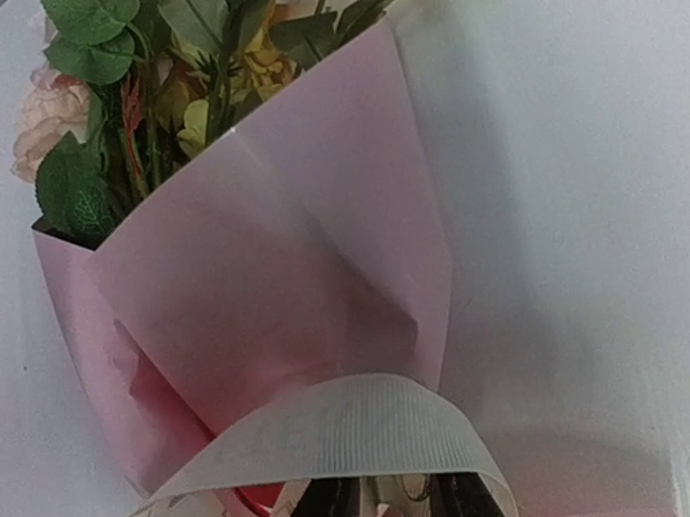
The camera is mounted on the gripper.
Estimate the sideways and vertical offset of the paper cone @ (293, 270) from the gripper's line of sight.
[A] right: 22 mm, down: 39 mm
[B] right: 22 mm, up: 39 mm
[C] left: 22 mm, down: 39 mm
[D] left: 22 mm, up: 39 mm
[D] left: 22 mm, up: 39 mm

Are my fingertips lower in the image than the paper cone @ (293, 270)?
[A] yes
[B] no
[A] yes

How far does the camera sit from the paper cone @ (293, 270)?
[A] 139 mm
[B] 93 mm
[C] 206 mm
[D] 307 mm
[B] 93 mm

